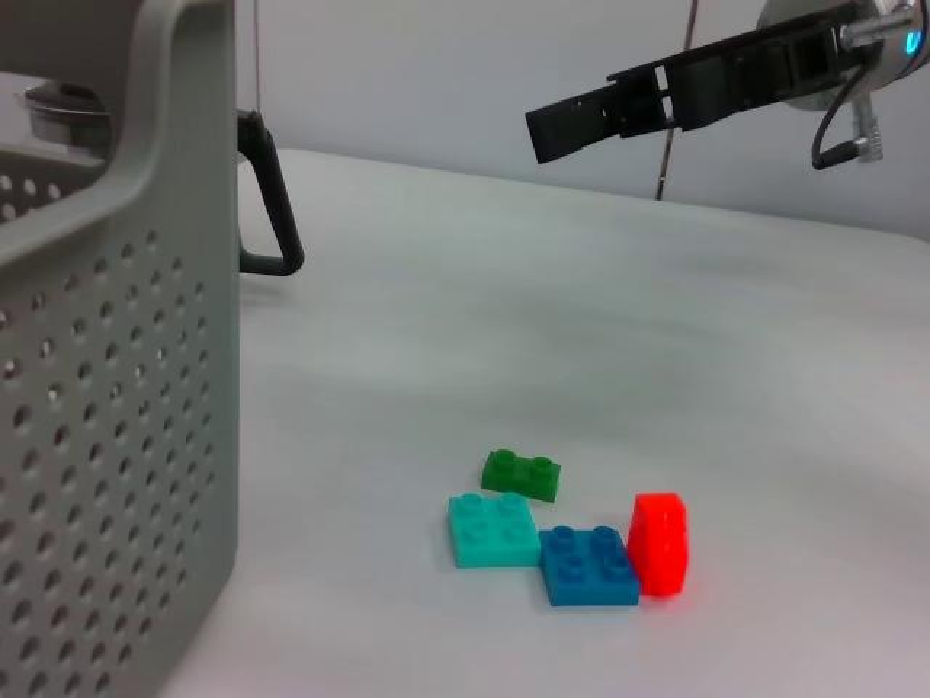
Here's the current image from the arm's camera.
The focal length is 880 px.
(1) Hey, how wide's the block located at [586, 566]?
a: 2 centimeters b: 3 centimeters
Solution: b
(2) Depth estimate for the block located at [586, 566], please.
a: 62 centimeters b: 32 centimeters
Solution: b
